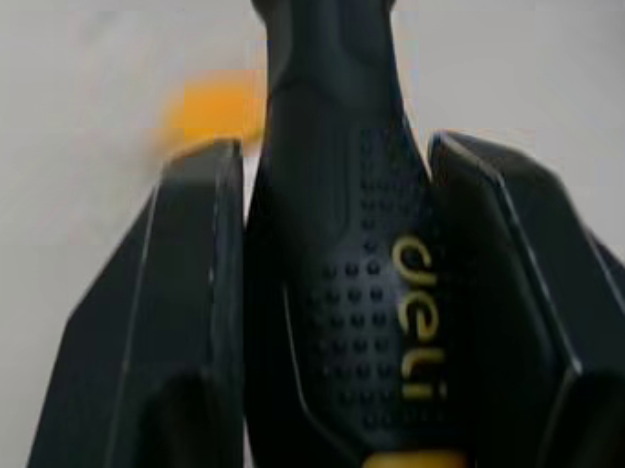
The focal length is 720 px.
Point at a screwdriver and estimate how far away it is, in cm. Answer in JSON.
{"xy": [351, 344], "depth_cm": 6.9}
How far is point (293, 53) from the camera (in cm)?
8.9
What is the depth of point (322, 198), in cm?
7.7
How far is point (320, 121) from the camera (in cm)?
8.2
